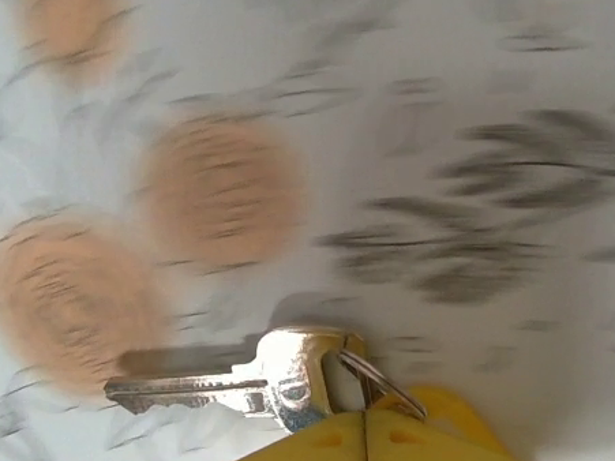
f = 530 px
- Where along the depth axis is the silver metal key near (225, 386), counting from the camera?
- 104 mm
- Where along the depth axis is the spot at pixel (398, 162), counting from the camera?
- 83 mm
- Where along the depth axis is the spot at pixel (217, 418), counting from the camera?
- 107 mm
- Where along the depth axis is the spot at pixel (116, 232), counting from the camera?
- 101 mm
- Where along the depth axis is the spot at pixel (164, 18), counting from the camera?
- 87 mm
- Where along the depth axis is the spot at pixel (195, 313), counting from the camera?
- 101 mm
